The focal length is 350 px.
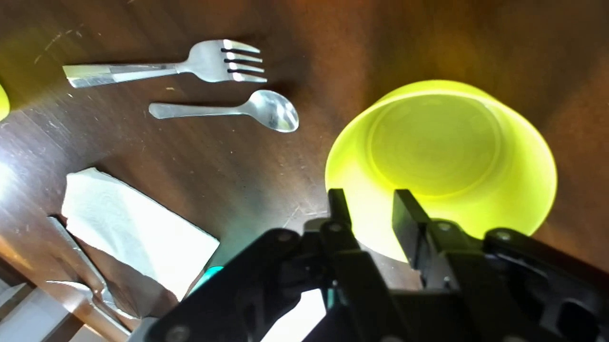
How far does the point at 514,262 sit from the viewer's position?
4.43 inches

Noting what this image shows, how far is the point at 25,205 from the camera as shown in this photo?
1.406 ft

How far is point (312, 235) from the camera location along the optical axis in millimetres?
130

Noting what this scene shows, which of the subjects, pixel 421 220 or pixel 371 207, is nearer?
pixel 421 220

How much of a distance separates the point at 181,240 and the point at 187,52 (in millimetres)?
214

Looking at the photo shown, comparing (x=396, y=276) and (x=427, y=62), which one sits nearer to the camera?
(x=427, y=62)

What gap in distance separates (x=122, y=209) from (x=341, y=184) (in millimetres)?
266

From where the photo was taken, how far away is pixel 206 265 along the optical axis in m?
0.399

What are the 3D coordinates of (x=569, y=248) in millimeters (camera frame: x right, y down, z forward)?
(192, 55, 255)

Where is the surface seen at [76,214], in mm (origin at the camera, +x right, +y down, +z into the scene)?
(-259, 46, 394)

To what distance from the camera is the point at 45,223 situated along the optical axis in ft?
1.444

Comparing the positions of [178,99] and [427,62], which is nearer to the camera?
[427,62]

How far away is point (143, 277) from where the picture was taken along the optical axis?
1.485 ft

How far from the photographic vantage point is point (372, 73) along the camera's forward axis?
0.219 metres

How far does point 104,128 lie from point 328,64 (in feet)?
0.706

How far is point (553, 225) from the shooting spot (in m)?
0.248

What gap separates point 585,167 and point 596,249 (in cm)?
7.5
